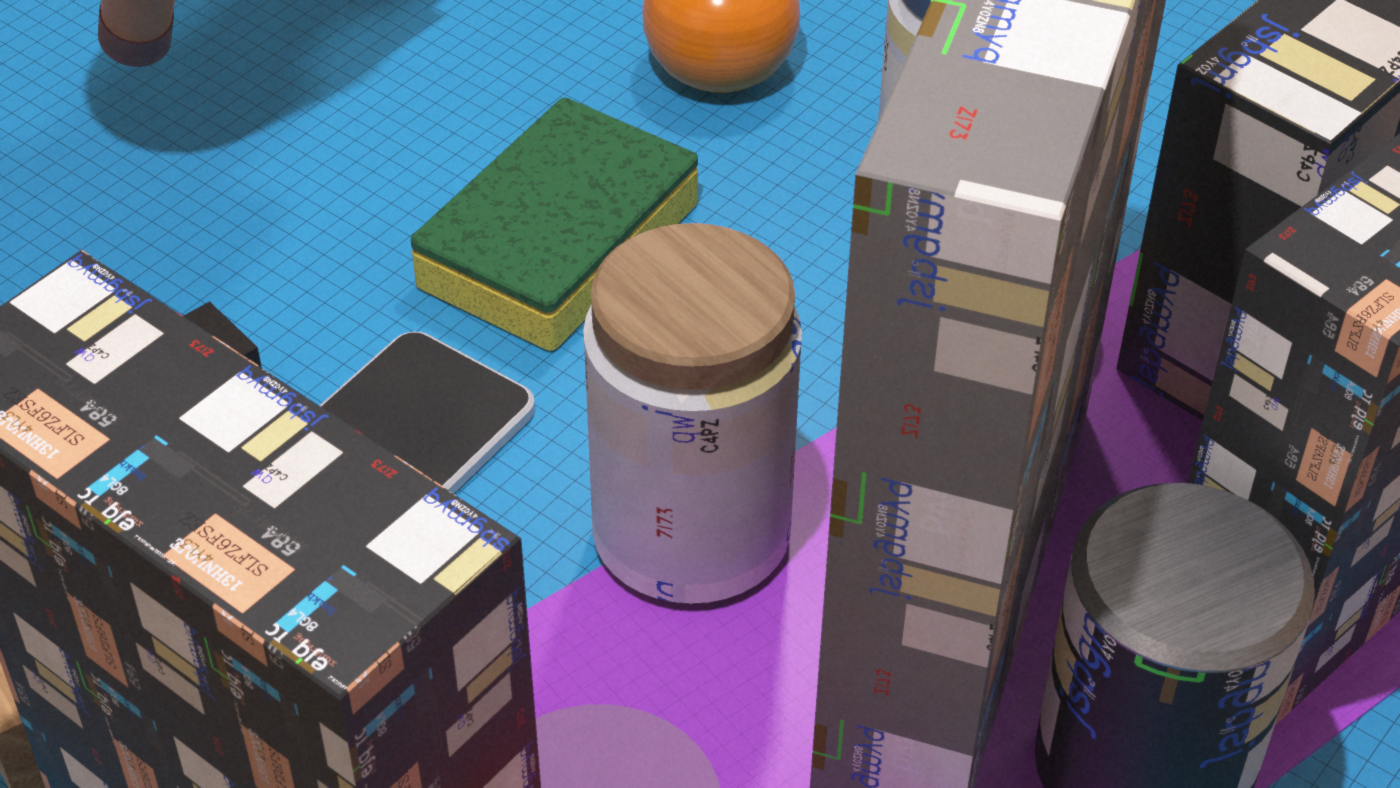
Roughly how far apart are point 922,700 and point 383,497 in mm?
222

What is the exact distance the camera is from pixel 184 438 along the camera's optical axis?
57.2 cm

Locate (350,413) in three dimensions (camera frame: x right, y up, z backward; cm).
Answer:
(-13.5, -0.8, -88.0)

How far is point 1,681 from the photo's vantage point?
75.4 cm

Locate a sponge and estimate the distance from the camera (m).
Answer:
[551,220], 0.926 m

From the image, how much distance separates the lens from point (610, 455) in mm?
779

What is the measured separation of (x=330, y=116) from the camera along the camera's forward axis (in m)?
1.01

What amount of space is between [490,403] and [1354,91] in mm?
340

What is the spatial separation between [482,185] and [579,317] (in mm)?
72

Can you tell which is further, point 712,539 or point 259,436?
point 712,539

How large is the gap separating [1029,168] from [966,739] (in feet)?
0.73

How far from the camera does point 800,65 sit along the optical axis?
40.97 inches

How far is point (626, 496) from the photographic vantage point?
0.79 metres

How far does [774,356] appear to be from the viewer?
749mm

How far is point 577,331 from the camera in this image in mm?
923

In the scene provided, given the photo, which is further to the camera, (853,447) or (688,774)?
(688,774)

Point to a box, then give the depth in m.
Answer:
(1250,167), 0.798 m

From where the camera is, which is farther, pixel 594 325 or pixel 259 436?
pixel 594 325

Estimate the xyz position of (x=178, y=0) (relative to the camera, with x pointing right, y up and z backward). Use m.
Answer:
(-0.245, 0.185, -1.071)
